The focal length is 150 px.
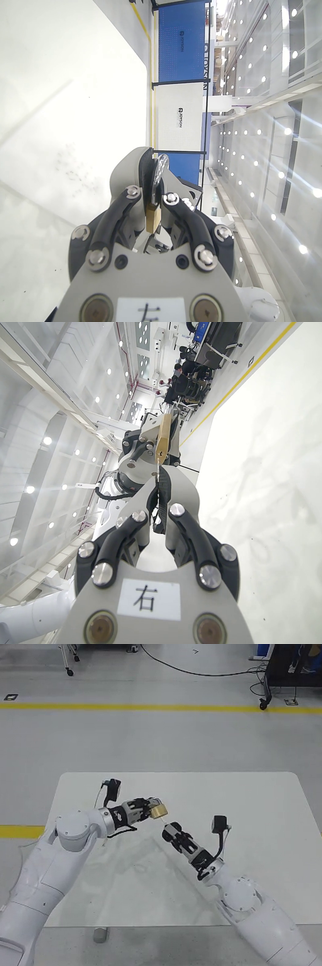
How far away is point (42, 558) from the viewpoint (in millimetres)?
4343

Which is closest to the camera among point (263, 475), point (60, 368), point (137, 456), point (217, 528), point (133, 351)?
point (137, 456)

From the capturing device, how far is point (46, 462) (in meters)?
3.564

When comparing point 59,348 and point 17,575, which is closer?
point 59,348

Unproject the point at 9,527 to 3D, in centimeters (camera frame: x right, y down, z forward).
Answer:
(-353.6, 107.3, 296.4)

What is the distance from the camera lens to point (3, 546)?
2.933 meters

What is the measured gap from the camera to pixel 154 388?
6.098 metres

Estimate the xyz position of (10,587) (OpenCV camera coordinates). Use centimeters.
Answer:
(-406.0, 289.1, 334.7)

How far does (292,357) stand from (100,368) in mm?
5675

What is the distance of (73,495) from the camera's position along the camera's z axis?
16.870ft

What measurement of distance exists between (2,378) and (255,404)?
3818mm

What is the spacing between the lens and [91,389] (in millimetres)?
4169

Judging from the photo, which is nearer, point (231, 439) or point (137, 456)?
point (137, 456)

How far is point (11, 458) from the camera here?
2597mm

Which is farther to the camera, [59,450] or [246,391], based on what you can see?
[59,450]

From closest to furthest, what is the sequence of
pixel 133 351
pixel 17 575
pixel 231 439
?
pixel 231 439
pixel 17 575
pixel 133 351

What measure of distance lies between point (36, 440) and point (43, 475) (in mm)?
1027

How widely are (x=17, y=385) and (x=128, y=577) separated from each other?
400.9cm

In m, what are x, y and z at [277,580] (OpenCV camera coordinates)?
(0.148, 0.125, 0.187)

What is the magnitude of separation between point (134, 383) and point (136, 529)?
7520 mm

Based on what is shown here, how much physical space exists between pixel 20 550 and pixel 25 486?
1.847 metres

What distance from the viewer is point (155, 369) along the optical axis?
5750mm

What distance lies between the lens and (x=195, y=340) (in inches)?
92.24
